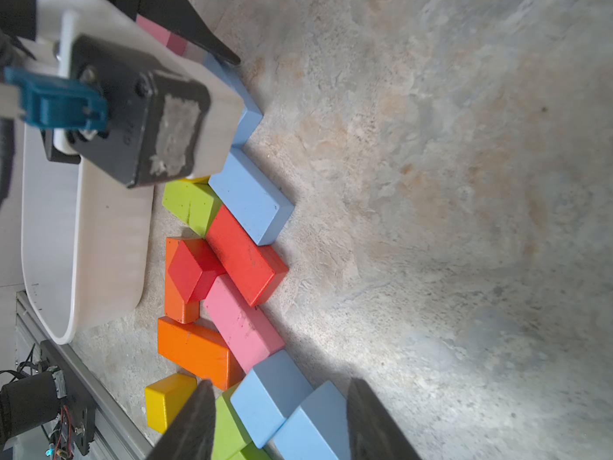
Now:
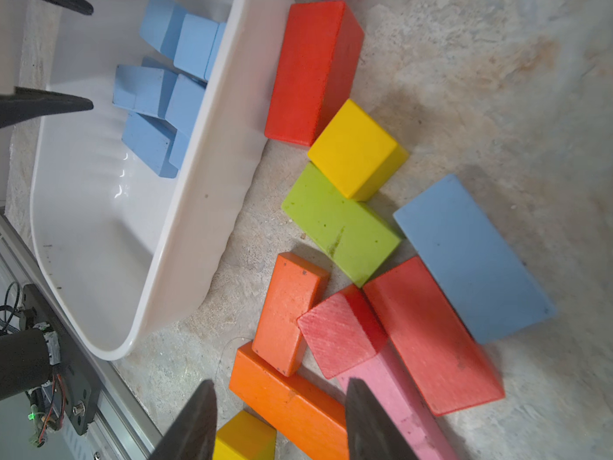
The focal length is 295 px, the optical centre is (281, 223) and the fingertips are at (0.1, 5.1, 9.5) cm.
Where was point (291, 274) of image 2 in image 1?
[173, 247]
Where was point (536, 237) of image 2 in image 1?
[281, 169]
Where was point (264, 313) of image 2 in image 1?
[166, 283]
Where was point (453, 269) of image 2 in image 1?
[238, 202]
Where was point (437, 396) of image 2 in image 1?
[248, 292]
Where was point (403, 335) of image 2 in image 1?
[227, 259]
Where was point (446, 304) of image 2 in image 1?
[239, 227]
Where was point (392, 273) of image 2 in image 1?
[215, 221]
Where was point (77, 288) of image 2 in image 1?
[53, 307]
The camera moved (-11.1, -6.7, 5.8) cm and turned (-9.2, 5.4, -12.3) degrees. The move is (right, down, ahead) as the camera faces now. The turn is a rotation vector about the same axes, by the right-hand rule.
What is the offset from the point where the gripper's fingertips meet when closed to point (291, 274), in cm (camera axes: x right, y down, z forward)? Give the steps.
Same point in image 1: (173, 247)
Lens distortion: small
Without the rotation = (173, 247) rotated by (9.2, -5.4, 12.3) degrees = (142, 172)
Parallax in x = 142 − 291 = -149 px
Pixels from centre = 142 − 281 = -139 px
Depth = (focal length × move right − pixels from centre × move ahead) / parallax = (295 × (-11.1) − (-139) × 5.8) / (-149) = (-3274.5 − (-806.2)) / (-149) = -2468.3 / (-149) = 16.6 cm
Right of the camera ≈ 0.6 cm
Down from the camera ≈ 2.6 cm
From the fingertips = (right, down, depth) − fingertips = (0.6, 2.6, 16.6) − (0.1, 5.1, 9.5) = (0.5, -2.5, 7.1) cm
Would closing now pinch that exact spot? no
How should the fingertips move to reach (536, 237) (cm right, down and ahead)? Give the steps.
Same point in image 1: (281, 169)
Lens distortion: small
Without the rotation = (281, 169) rotated by (9.2, -5.4, 12.3) degrees = (270, 117)
Parallax in x = 270 − 536 = -266 px
Pixels from centre = 270 − 281 = -11 px
Depth = (focal length × move right − pixels from centre × move ahead) / parallax = (295 × (-11.1) − (-11) × 5.8) / (-266) = (-3274.5 − (-63.8)) / (-266) = -3210.7 / (-266) = 12.1 cm
Right of the camera = (x − centre x) × depth / focal length = (536 − 281) × 12.1 / 295 = 10.5 cm
Down from the camera = (y − centre y) × depth / focal length = (237 − 223) × 12.1 / 295 = 0.6 cm
From the fingertips = (right, down, depth) − fingertips = (10.5, 0.6, 12.1) − (0.1, 5.1, 9.5) = (10.4, -4.5, 2.6) cm
Would closing now pinch that exact spot? no
